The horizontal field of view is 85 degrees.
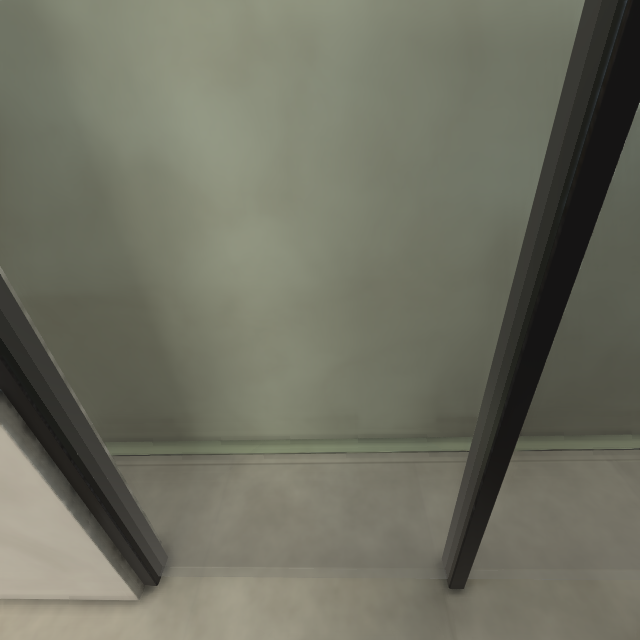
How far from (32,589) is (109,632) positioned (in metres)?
0.291

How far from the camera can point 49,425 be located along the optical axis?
75.5 centimetres

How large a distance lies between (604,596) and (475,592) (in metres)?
0.384

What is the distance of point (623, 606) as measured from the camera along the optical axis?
1.045 m

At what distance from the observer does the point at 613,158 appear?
1.456 ft

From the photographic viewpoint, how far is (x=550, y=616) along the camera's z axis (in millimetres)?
1036

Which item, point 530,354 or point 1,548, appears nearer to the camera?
point 530,354

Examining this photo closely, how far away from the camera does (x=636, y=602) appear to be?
3.450ft

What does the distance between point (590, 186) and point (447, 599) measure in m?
1.220

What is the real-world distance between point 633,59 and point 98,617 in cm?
176.7

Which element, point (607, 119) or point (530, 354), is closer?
point (607, 119)

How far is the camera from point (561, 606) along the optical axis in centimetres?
105.4

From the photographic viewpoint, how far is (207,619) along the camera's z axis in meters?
1.079

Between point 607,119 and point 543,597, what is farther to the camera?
point 543,597

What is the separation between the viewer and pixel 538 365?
2.043ft

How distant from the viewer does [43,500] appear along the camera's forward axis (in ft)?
2.733

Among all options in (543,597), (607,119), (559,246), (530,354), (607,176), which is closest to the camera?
(607,119)

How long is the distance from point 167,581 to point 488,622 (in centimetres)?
102.3

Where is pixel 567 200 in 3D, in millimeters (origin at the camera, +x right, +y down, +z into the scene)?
(338, -163, 475)

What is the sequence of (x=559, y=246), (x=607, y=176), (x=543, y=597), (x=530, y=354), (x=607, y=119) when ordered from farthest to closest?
1. (x=543, y=597)
2. (x=530, y=354)
3. (x=559, y=246)
4. (x=607, y=176)
5. (x=607, y=119)

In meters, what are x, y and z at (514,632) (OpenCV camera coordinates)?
(0.564, 0.906, 1.010)

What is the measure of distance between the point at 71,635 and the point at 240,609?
51.4cm

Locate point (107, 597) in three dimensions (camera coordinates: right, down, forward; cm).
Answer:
(-68.6, 89.5, 112.4)
